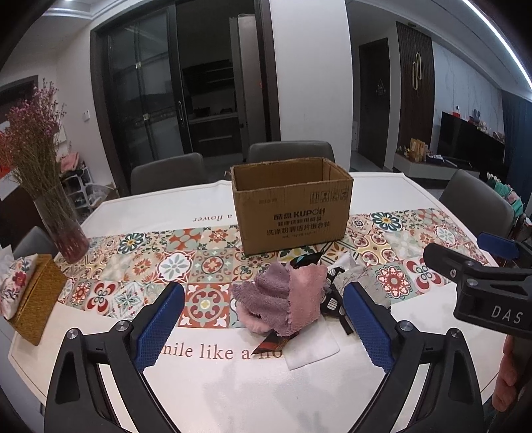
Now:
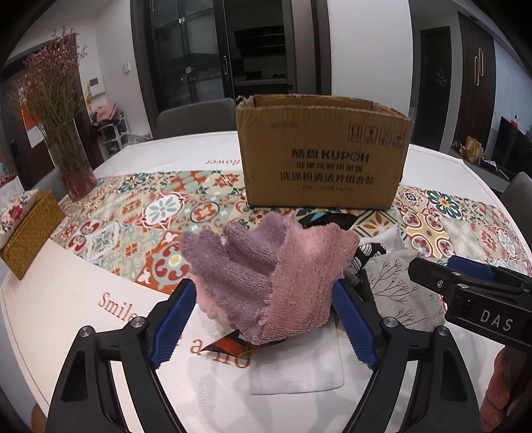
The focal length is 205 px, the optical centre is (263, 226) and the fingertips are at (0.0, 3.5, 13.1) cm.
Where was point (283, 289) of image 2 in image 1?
[295, 303]
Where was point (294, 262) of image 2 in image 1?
[297, 288]
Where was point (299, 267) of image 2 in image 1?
[300, 290]
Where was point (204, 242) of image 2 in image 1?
[248, 288]
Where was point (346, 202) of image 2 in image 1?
[312, 241]
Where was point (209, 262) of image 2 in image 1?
[254, 298]
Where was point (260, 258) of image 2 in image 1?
[279, 290]
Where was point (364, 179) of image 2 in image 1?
[323, 224]
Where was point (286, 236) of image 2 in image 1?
[290, 276]
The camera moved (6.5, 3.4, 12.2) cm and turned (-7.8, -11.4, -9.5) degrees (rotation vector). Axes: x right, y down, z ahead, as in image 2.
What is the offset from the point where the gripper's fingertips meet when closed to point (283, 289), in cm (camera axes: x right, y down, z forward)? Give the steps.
Match in image 1: (295, 303)
Lens distortion: small
Corrected for the turn = (295, 303) rotated by (7.8, 11.4, 9.5) degrees = (325, 283)
Shift in x = 325 - 283 = 42 px
Pixels from centre = 325 - 263 = 62 px
Depth = (focal length × move right - pixels from centre × move ahead) / shift = (205 × 6.5 - 62 × 12.2) / 42 = (1332.5 - 756.4) / 42 = 576.1 / 42 = 13.7 cm
Right of the camera ≈ 1.4 cm
Down from the camera ≈ 4.4 cm
Offset = (right, down, depth) - fingertips = (1.4, 4.4, 13.7) - (0.0, 3.5, 13.1) = (1.4, 0.9, 0.6) cm
Between the fingers? maybe
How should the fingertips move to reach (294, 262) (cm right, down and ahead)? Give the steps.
Match in image 1: (297, 288)
Lens distortion: small
Corrected for the turn = (297, 288) rotated by (7.8, 11.4, 9.5) degrees = (330, 269)
Shift in x = 330 - 294 = 36 px
Pixels from centre = 330 - 263 = 67 px
Depth = (focal length × move right - pixels from centre × move ahead) / shift = (205 × 6.5 - 67 × 12.2) / 36 = (1332.5 - 817.4) / 36 = 515.1 / 36 = 14.3 cm
Right of the camera = (x - centre x) × depth / focal length = (294 - 263) × 14.3 / 205 = 2.2 cm
Down from the camera = (y - centre y) × depth / focal length = (262 - 226) × 14.3 / 205 = 2.5 cm
Offset = (right, down, depth) - fingertips = (2.2, 2.5, 14.3) - (0.0, 3.5, 13.1) = (2.2, -1.0, 1.2) cm
Between the fingers? maybe
